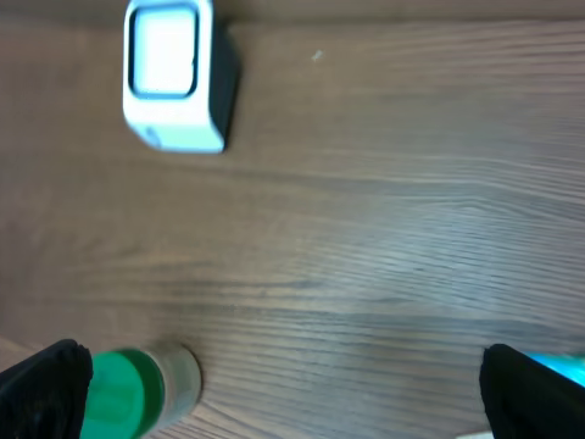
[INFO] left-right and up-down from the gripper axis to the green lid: Left by 11.7 cm / down by 15.8 cm
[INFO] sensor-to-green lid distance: 27.1 cm
